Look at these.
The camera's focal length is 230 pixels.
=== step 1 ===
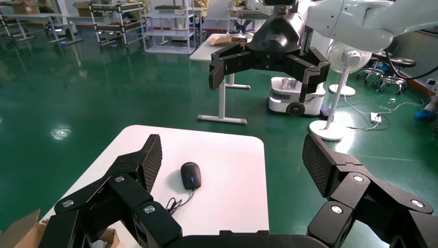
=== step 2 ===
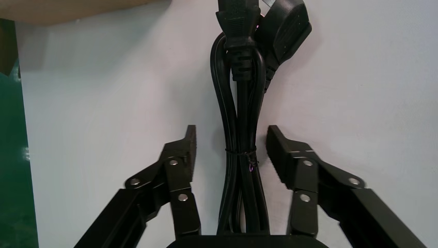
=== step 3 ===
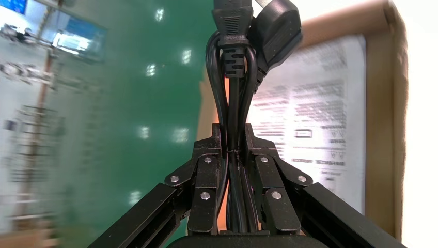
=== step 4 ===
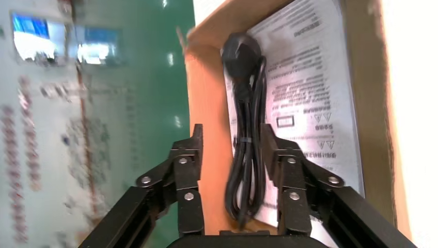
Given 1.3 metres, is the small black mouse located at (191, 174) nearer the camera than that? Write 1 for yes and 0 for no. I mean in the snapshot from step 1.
1
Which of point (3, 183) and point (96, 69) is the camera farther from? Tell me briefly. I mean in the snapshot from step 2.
Point (3, 183) is deeper.
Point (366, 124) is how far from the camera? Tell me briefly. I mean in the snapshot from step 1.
Around 2.3 metres.
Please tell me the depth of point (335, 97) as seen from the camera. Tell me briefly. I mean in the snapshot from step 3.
It's 0.2 metres away.
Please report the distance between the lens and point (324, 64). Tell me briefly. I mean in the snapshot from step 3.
Its depth is about 0.2 metres.
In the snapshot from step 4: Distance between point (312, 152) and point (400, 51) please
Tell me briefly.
My estimate is 0.1 metres.
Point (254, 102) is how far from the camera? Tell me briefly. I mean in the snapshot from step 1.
Approximately 2.8 metres.
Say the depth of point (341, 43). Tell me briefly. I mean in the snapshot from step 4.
Roughly 0.2 metres.
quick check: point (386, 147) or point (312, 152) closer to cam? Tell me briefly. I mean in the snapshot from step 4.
Point (386, 147) is the nearer one.
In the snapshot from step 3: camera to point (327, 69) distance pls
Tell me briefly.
Close to 0.2 metres.
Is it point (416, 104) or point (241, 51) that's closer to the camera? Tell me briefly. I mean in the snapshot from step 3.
The closer one is point (241, 51).
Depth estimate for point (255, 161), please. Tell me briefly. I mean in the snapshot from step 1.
Maybe 0.8 metres.
